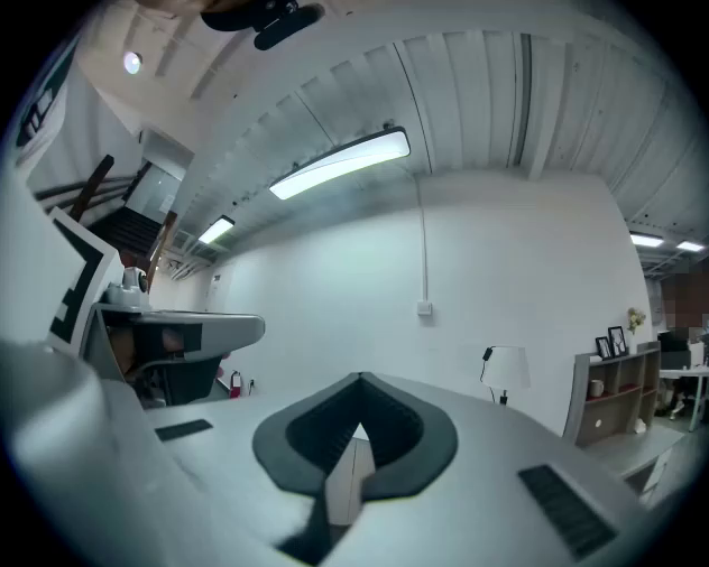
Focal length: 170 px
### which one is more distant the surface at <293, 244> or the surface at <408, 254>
Farther: the surface at <293, 244>

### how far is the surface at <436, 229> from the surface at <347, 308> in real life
That's roughly 0.94 metres.

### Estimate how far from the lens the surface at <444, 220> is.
Roughly 1.17 metres from the viewpoint.

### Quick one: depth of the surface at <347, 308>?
I'd estimate 1.35 metres.

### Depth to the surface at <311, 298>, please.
Its depth is about 1.57 metres.

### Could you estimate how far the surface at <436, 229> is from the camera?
Close to 1.18 metres.

